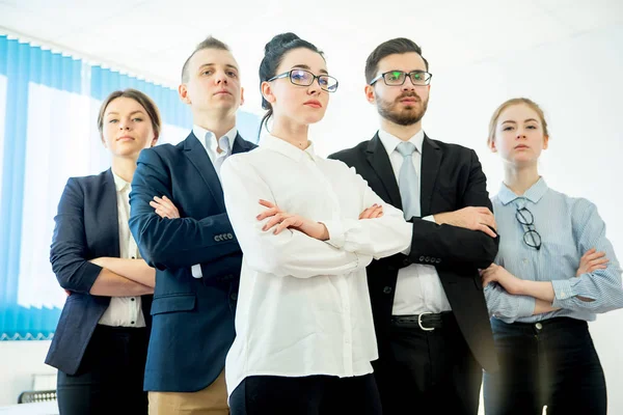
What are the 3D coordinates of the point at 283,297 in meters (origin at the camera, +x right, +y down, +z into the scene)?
(-0.07, 0.23, 1.60)

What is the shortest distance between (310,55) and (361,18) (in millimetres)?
3866

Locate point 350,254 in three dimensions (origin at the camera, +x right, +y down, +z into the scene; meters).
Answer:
(0.10, 0.13, 1.67)

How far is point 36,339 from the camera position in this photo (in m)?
5.25

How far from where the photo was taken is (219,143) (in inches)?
87.7

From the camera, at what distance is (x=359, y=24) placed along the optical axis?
5684mm

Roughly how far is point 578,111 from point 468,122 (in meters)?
1.11

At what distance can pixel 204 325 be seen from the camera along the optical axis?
6.04 feet

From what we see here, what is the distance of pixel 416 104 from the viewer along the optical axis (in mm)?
2273

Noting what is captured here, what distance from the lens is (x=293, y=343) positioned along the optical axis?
60.9 inches

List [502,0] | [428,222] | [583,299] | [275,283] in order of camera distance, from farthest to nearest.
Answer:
[502,0]
[583,299]
[428,222]
[275,283]

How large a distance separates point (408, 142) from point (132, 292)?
116cm

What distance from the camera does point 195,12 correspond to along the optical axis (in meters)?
5.34

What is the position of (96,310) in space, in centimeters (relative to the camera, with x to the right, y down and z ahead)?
(-80, 38, 231)

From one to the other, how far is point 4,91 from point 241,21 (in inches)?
83.3

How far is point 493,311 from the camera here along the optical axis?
8.14ft

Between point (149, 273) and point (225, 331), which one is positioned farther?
point (149, 273)

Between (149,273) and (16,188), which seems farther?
(16,188)

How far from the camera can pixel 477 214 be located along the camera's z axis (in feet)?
6.82

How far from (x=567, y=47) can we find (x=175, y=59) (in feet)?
12.5

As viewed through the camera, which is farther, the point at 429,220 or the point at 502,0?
the point at 502,0

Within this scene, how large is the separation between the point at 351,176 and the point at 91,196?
3.79 ft

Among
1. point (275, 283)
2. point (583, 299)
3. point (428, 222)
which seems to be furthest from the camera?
point (583, 299)
